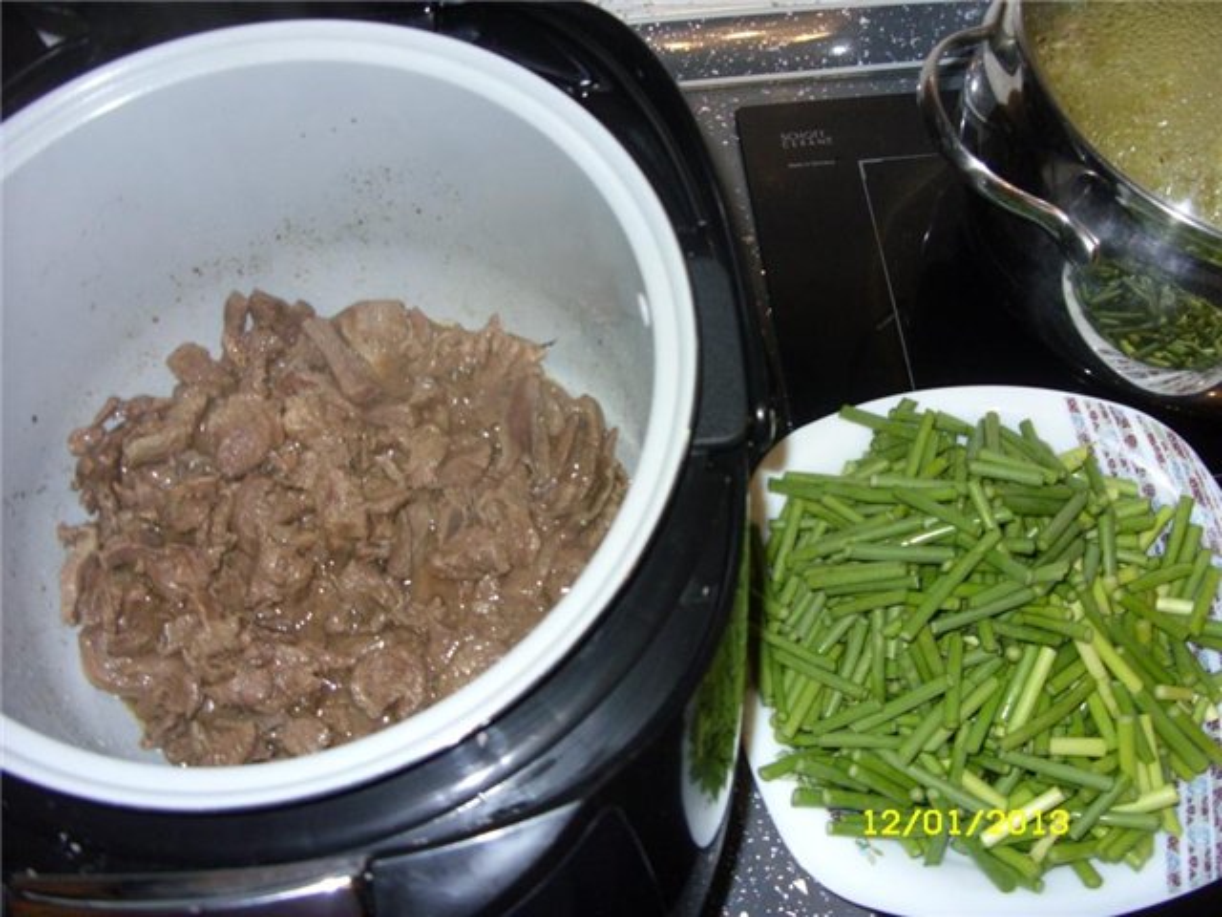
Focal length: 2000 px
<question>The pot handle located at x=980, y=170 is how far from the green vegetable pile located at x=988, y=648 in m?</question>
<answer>0.186 m</answer>
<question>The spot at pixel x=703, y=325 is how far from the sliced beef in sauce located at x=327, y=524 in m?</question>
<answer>0.160 m</answer>
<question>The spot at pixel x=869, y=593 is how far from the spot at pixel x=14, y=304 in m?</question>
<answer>0.333 m</answer>
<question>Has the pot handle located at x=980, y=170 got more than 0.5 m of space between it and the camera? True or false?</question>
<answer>true</answer>
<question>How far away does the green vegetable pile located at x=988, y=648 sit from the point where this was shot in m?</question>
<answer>0.765 m</answer>
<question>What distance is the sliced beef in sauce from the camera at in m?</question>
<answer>0.701 m</answer>
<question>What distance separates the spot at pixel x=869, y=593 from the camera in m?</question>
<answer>0.773 m</answer>
